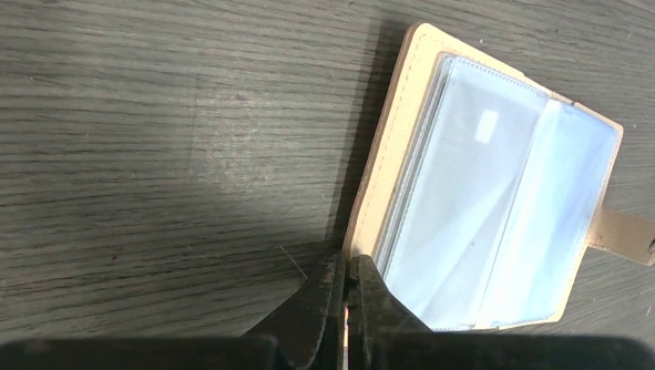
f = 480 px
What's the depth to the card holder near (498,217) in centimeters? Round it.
18 centimeters
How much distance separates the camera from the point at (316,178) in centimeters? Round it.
14 centimeters
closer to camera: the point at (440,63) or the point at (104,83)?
the point at (104,83)
